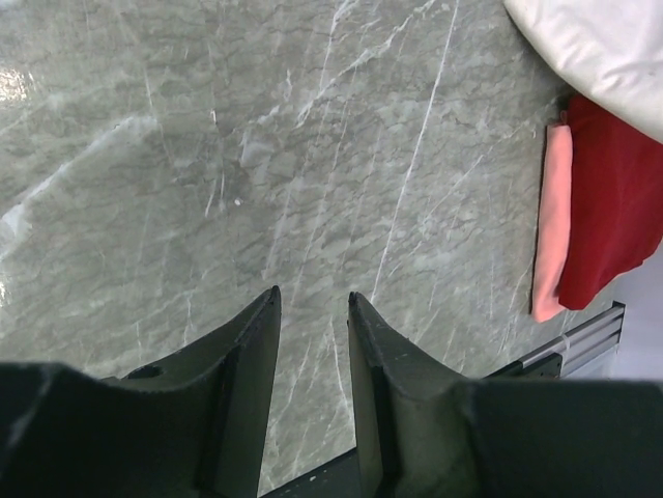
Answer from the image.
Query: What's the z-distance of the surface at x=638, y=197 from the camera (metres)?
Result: About 0.460 m
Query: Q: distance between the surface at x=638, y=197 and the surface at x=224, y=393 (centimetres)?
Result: About 54.2 cm
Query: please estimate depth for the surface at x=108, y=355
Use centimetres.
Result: About 25.1 cm
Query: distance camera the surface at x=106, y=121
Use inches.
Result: About 8.7 in
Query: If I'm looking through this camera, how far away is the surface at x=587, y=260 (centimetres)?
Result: About 44.3 cm
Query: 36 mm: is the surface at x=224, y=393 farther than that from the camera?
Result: Yes
